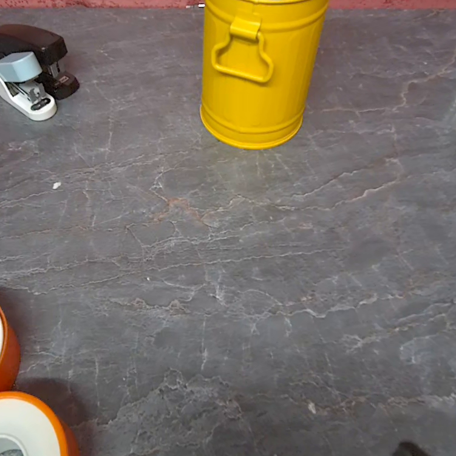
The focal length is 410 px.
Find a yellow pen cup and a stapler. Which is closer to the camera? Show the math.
Yellow pen cup: at (260, 40), depth ≈ 27.0 cm
Stapler: at (25, 51), depth ≈ 36.4 cm
Comparison: 27.0 < 36.4
Answer: yellow pen cup
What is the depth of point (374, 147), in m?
0.34
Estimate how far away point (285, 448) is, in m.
0.21
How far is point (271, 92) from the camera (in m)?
0.30
